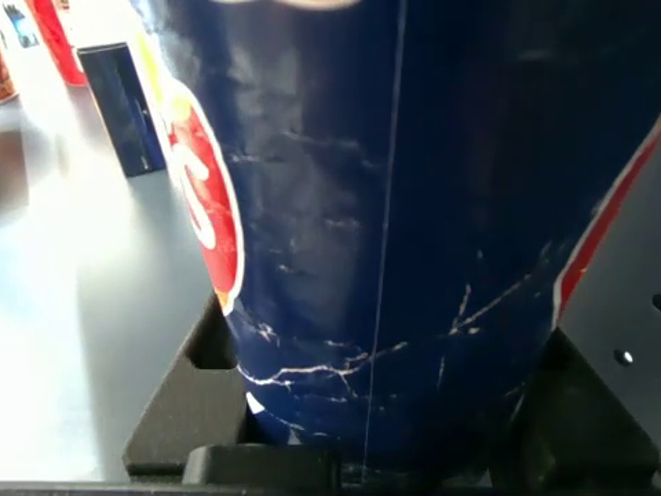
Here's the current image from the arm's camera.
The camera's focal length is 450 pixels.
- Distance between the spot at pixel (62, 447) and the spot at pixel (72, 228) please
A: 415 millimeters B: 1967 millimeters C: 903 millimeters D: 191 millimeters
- D
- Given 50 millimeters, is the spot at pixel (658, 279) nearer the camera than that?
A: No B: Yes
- A
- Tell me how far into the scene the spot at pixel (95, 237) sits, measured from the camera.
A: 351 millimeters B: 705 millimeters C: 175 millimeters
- A
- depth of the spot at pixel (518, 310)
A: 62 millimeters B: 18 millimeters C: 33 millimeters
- A
